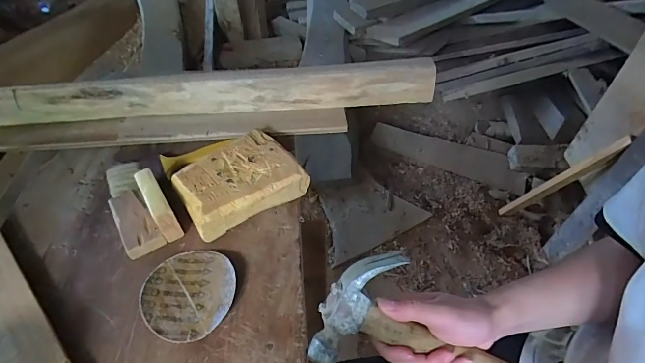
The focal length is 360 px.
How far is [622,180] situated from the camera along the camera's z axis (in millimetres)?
896

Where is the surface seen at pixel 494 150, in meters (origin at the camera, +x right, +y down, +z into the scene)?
(0.681, -0.122, 1.430)

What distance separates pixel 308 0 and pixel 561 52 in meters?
1.525

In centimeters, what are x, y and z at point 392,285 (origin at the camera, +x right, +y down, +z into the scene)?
(22.4, 33.1, 115.3)

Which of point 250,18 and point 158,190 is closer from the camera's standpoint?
point 158,190

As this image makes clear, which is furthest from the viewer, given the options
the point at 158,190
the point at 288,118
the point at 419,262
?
the point at 419,262

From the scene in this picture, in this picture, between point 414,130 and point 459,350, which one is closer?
point 459,350

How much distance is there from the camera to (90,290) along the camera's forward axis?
36.4 centimetres

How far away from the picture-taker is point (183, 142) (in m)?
0.496

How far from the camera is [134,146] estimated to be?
1.613 feet

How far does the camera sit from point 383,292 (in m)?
1.137

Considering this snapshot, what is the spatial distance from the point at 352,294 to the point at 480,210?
3.713 feet

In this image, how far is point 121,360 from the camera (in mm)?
320

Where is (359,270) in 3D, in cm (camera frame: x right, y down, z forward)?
(3.3, 8.0, 32.2)

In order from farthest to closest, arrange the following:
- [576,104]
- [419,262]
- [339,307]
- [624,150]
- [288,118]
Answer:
[576,104], [419,262], [624,150], [288,118], [339,307]

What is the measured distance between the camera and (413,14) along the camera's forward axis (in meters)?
1.731

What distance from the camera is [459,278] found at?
1164 millimetres

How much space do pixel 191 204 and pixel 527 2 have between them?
6.835ft

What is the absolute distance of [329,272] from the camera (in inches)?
46.90

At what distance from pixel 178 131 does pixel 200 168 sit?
11.5cm

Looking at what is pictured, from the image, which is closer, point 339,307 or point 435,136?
point 339,307

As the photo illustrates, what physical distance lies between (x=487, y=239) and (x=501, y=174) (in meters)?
0.298

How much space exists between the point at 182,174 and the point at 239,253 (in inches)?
4.42
